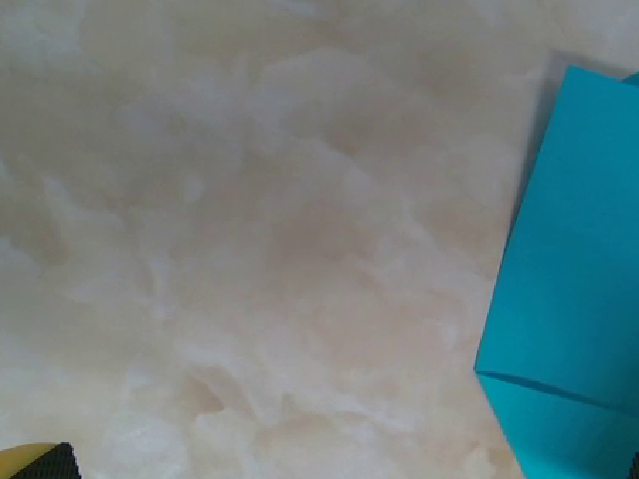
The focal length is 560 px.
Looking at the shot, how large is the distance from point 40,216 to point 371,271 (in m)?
0.087

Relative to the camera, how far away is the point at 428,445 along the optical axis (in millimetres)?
166

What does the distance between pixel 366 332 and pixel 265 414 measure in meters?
0.037

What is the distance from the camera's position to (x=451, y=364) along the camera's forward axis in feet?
0.548

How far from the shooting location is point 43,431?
5.51 inches

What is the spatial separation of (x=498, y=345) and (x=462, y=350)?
0.012m

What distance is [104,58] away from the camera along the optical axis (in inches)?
5.60

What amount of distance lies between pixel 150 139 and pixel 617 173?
5.67 inches

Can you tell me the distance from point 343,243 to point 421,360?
43mm

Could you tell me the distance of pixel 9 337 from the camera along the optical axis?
0.453 ft

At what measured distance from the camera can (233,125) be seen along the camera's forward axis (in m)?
0.150

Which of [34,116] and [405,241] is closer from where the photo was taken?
[34,116]

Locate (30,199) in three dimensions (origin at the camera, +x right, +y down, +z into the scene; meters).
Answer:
(-0.070, -0.010, 0.139)

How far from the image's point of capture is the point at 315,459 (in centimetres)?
15.7

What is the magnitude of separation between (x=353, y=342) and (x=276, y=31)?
8.8 centimetres

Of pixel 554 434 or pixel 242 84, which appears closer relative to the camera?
pixel 242 84

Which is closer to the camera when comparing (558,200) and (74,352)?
(74,352)

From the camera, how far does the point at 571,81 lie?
174mm

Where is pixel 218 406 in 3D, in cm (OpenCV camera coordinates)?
(-2.7, 4.5, 15.0)

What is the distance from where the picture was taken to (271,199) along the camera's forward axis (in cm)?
15.3

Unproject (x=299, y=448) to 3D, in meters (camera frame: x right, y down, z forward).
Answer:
(-0.006, 0.060, 0.156)
